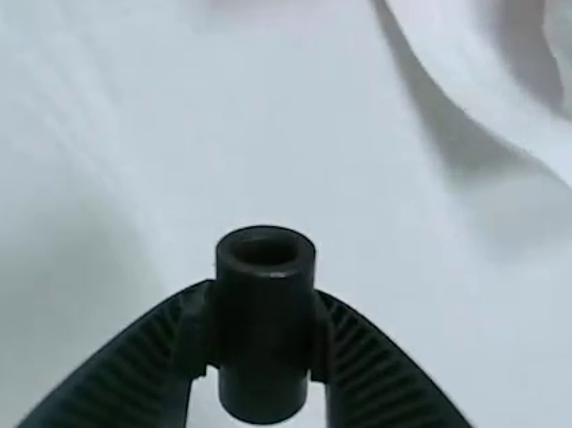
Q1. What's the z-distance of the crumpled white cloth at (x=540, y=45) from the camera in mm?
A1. 208mm

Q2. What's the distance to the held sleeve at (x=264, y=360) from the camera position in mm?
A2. 126mm

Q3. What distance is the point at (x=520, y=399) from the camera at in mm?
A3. 210mm

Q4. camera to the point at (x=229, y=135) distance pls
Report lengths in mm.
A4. 203mm

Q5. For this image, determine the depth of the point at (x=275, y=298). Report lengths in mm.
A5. 119mm

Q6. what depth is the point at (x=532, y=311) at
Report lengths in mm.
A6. 211mm

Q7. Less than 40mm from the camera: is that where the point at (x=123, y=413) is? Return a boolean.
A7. false

